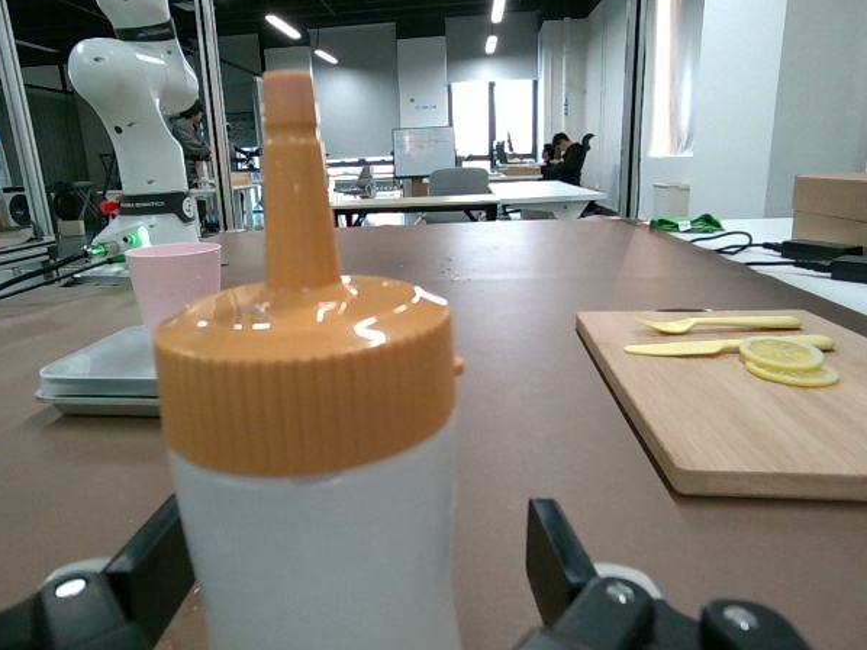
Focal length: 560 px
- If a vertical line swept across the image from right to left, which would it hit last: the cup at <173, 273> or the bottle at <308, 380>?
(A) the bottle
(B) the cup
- B
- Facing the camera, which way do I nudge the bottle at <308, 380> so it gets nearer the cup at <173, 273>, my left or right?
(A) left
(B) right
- B
